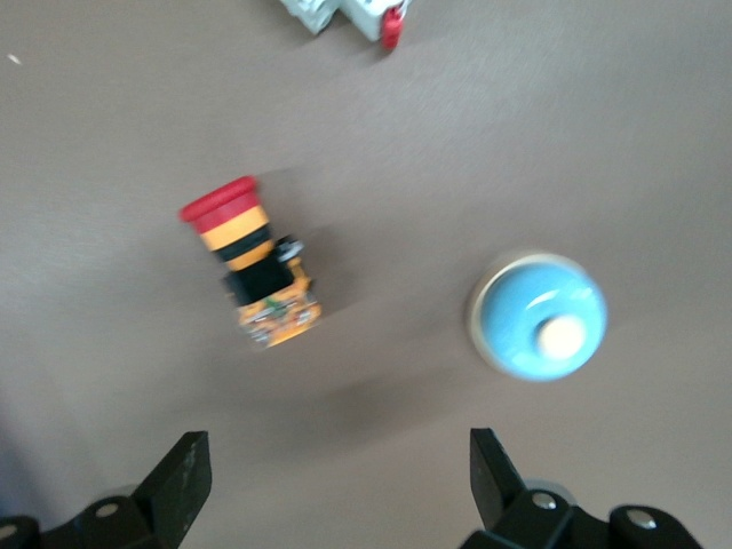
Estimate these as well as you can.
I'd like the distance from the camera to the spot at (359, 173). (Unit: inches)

The spot at (359, 173) sits about 8.7 in away.

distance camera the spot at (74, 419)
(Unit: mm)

Estimated at 250 mm.

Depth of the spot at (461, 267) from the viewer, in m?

Looks like 0.233 m.

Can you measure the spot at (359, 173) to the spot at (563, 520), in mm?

That's roughly 170 mm.

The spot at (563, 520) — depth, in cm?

Depth: 9.7 cm.

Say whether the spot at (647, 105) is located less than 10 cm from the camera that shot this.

No

